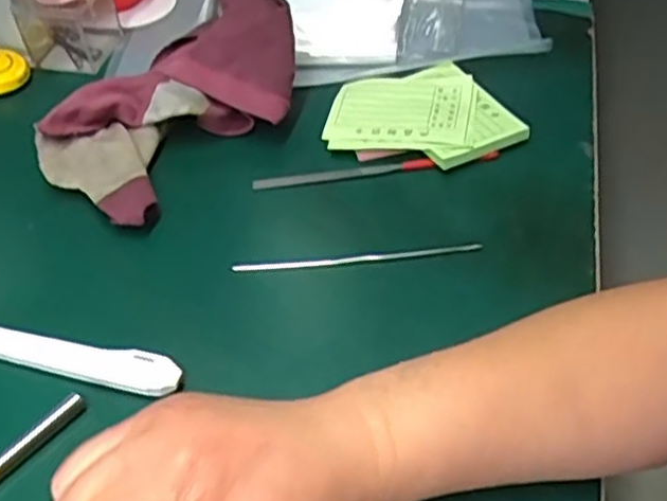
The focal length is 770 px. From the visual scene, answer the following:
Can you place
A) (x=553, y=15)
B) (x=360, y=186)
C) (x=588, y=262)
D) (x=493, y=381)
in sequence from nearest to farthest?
1. (x=493, y=381)
2. (x=588, y=262)
3. (x=360, y=186)
4. (x=553, y=15)

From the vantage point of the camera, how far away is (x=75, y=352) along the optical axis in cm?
40.0

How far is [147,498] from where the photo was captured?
235mm

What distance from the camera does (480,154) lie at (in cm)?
48.6

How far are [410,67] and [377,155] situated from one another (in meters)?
0.096

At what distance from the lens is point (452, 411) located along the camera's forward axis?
29.2 centimetres

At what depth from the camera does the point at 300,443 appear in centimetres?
26.4

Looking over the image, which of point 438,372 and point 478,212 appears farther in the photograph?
point 478,212

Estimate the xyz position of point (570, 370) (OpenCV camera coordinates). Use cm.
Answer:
(9.6, 4.8, 31.1)

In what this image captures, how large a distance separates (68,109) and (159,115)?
0.194 feet

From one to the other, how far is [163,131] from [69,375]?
0.193 meters

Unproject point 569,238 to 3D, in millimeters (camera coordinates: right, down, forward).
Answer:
(138, -7, 447)

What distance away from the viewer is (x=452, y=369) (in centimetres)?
31.1

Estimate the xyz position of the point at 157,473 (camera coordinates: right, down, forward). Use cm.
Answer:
(-5.4, 6.9, 23.9)

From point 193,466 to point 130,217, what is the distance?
25.0 cm

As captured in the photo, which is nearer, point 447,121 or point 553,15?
point 447,121

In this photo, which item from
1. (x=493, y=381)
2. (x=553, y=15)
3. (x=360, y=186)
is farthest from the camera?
(x=553, y=15)

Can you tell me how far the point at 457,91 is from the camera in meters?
0.526

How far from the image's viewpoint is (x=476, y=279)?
1.444 feet

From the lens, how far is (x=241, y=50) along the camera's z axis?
51.2cm

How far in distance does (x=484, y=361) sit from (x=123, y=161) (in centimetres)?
28.6

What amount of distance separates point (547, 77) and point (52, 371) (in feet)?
1.244

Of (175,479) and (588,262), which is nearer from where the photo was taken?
(175,479)
